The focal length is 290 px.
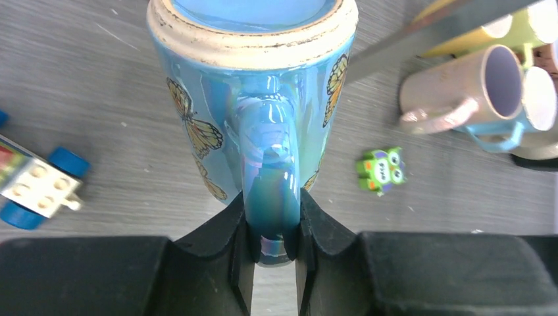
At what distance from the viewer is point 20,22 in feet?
0.74

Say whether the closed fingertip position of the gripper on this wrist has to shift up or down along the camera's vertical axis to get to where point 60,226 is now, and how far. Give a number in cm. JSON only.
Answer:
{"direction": "down", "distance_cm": 3.7}

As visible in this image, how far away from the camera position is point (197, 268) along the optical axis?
0.153 feet

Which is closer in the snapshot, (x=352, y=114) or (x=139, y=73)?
(x=139, y=73)

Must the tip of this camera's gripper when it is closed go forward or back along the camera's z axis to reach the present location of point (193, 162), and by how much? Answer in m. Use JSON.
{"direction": "forward", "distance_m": 0.130}

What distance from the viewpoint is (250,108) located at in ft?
0.32

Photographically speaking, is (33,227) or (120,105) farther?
(120,105)

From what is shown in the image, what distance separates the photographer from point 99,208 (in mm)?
243

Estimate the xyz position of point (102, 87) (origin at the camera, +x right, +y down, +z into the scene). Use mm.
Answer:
(-156, -63, 248)

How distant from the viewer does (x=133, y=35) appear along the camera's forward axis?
0.26 metres

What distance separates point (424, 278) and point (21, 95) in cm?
30.0

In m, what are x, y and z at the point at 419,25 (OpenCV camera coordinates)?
(0.087, -0.083, 0.175)

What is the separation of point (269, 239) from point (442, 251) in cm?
8.0

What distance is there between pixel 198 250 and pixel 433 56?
0.47 m

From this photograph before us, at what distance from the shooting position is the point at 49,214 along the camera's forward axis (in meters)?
0.20

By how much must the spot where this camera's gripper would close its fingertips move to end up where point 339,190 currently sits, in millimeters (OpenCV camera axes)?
(78, 21, 206)

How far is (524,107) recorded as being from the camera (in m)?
0.35

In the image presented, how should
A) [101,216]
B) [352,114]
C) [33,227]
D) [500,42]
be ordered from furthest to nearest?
[500,42], [352,114], [101,216], [33,227]

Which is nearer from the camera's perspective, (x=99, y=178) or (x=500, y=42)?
(x=99, y=178)

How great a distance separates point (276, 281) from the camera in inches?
12.32

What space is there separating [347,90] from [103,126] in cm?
27.8

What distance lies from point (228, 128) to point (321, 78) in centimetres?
4.0

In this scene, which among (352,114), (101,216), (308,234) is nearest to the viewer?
(308,234)

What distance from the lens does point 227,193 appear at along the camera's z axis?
15.0 centimetres

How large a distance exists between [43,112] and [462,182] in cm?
55.5

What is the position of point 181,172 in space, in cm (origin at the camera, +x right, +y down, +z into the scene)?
(-9.4, 1.2, 27.5)

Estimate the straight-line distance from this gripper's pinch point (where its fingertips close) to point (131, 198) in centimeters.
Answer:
16.8
